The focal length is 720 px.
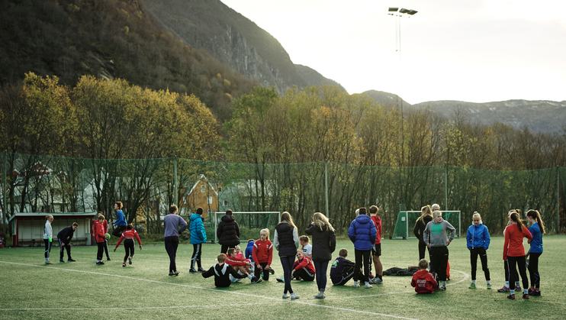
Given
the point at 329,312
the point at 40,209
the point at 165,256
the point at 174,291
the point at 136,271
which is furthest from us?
the point at 40,209

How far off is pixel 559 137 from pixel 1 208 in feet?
192

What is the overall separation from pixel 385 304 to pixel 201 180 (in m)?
30.6

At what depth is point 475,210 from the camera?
175ft

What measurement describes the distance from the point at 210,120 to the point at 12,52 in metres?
33.0

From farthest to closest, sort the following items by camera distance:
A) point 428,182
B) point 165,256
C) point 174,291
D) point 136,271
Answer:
point 428,182 > point 165,256 > point 136,271 > point 174,291

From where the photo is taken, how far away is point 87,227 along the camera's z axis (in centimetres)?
3875

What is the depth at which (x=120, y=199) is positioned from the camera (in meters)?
45.0

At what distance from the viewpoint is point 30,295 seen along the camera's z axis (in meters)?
15.5

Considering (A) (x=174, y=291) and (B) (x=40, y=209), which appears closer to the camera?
(A) (x=174, y=291)

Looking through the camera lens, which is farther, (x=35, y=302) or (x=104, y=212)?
(x=104, y=212)

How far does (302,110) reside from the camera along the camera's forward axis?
54.9m

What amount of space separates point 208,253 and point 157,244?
9390 mm

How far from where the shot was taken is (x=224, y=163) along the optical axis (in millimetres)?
44750

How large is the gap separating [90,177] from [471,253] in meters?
31.8

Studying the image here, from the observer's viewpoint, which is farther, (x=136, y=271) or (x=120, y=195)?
(x=120, y=195)

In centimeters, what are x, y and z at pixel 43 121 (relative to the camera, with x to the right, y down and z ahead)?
(-1558, -249, 4662)

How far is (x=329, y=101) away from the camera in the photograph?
55969mm

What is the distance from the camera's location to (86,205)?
43.3 metres

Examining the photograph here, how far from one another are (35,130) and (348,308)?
122ft

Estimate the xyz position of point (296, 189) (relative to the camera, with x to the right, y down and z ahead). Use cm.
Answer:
(89, 199, 4784)

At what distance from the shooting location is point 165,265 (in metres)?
23.7

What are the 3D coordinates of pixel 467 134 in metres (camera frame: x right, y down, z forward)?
(16.18, -2.28, 62.84)
